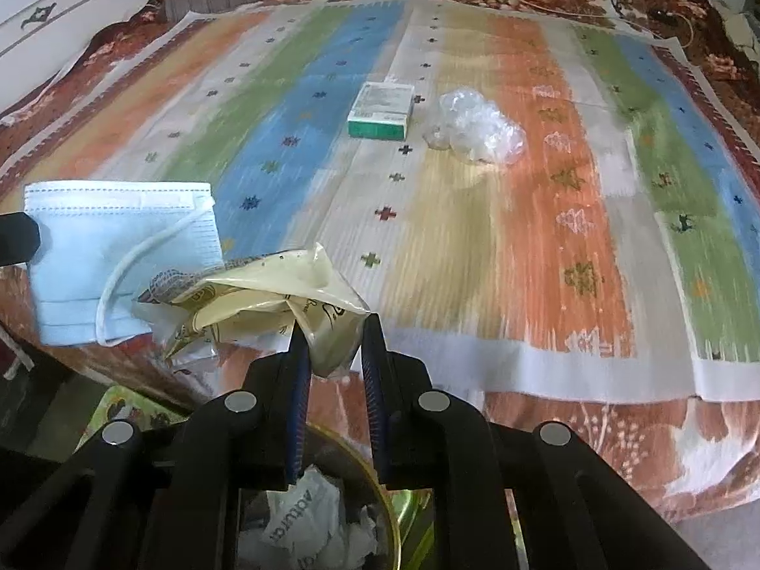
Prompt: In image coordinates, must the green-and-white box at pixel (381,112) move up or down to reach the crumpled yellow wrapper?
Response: Down

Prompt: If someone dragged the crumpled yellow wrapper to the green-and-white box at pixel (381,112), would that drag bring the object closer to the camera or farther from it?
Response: Farther

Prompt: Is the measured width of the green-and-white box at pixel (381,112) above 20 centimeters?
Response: No

